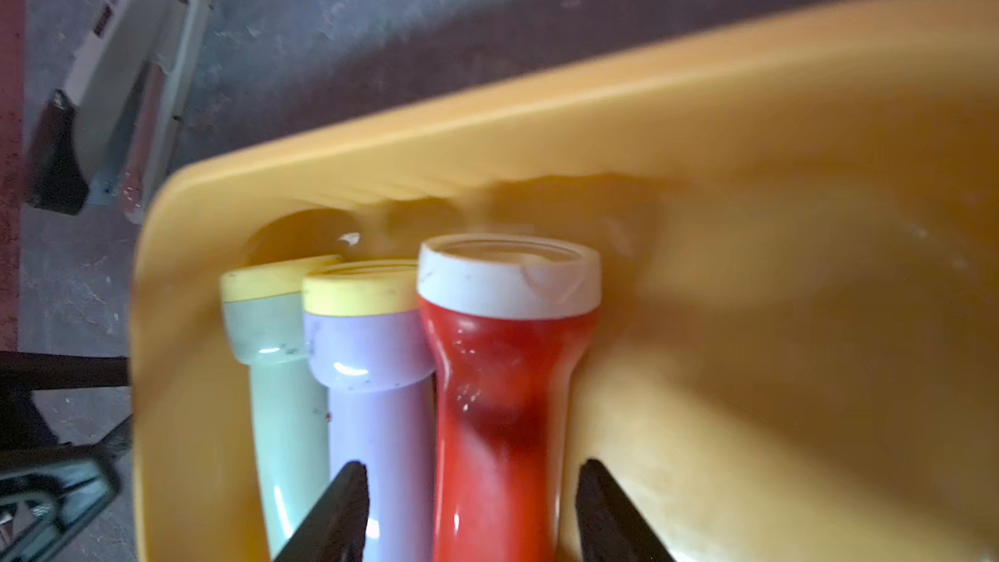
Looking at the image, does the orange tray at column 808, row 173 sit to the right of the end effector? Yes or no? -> yes
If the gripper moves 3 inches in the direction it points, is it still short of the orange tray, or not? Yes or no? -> no
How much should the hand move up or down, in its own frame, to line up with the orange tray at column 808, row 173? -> 2.4 inches up
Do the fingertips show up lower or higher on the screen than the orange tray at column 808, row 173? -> lower
